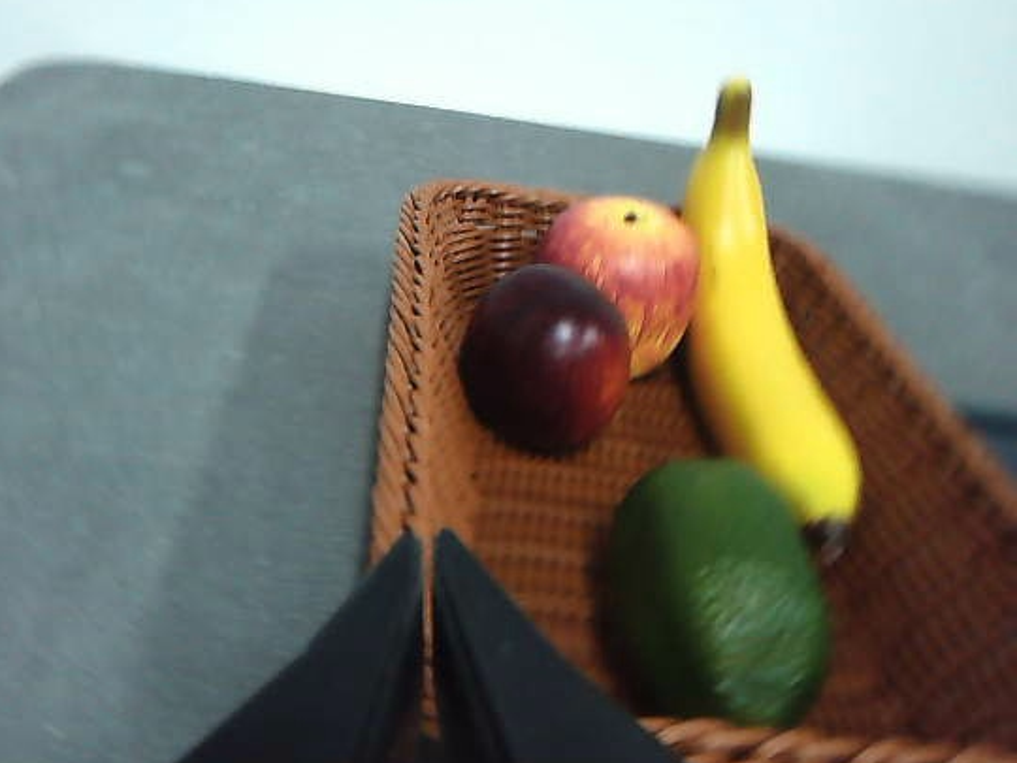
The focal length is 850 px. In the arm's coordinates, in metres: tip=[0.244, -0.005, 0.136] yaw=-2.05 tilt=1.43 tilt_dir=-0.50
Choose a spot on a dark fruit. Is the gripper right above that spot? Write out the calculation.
Dark fruit: at (545, 357)
Going straight down, the gripper lands: below the image
Gap right in the image ~ 0.051 m
Gap up in the image ~ 0.167 m
Image right, in the arm's axes = (cos(yaw), sin(yaw)) = (cos(-2.05), sin(-2.05)) = (-0.461, -0.887)
Image up, in the arm's axes = (-sin(yaw), cos(yaw)) = (0.887, -0.461)
Move = gap right * image right + gap up * image up = 0.051 * (-0.461, -0.887) + 0.167 * (0.887, -0.461) = (0.125, -0.122) m
New position = tip + move = (0.244, -0.005) + (0.125, -0.122) = (0.369, -0.127) m
Distance to move = sqrt(0.125**2 + (-0.122)**2) = 0.175 m
Lined up (within 0.02 m)? 0.175 >= 0.02, so no
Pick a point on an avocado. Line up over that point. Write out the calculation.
Avocado: at (718, 592)
Going straight down, the gripper lands: below the image
Gap right in the image ~ 0.085 m
Gap up in the image ~ 0.068 m
Image right, in the arm's axes = (cos(yaw), sin(yaw)) = (cos(-2.05), sin(-2.05)) = (-0.461, -0.887)
Image up, in the arm's axes = (-sin(yaw), cos(yaw)) = (0.887, -0.461)
Move = gap right * image right + gap up * image up = 0.085 * (-0.461, -0.887) + 0.068 * (0.887, -0.461) = (0.021, -0.107) m
New position = tip + move = (0.244, -0.005) + (0.021, -0.107) = (0.265, -0.112) m
Distance to move = sqrt(0.021**2 + (-0.107)**2) = 0.109 m
Lined up already (within 0.02 m)? 0.109 >= 0.02, so no
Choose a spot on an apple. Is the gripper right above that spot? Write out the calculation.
Apple: at (626, 272)
Going straight down, the gripper lands: below the image
Gap right in the image ~ 0.085 m
Gap up in the image ~ 0.218 m
Image right, in the arm's axes = (cos(yaw), sin(yaw)) = (cos(-2.05), sin(-2.05)) = (-0.461, -0.887)
Image up, in the arm's axes = (-sin(yaw), cos(yaw)) = (0.887, -0.461)
Move = gap right * image right + gap up * image up = 0.085 * (-0.461, -0.887) + 0.218 * (0.887, -0.461) = (0.154, -0.176) m
New position = tip + move = (0.244, -0.005) + (0.154, -0.176) = (0.398, -0.181) m
Distance to move = sqrt(0.154**2 + (-0.176)**2) = 0.234 m
Lined up (within 0.02 m)? 0.234 >= 0.02, so no
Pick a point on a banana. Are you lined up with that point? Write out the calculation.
Banana: at (761, 332)
Going straight down, the gripper lands: below the image
Gap right in the image ~ 0.141 m
Gap up in the image ~ 0.207 m
Image right, in the arm's axes = (cos(yaw), sin(yaw)) = (cos(-2.05), sin(-2.05)) = (-0.461, -0.887)
Image up, in the arm's axes = (-sin(yaw), cos(yaw)) = (0.887, -0.461)
Move = gap right * image right + gap up * image up = 0.141 * (-0.461, -0.887) + 0.207 * (0.887, -0.461) = (0.119, -0.220) m
New position = tip + move = (0.244, -0.005) + (0.119, -0.220) = (0.363, -0.225) m
Distance to move = sqrt(0.119**2 + (-0.220)**2) = 0.250 m
Lined up (within 0.02 m)? 0.250 >= 0.02, so no
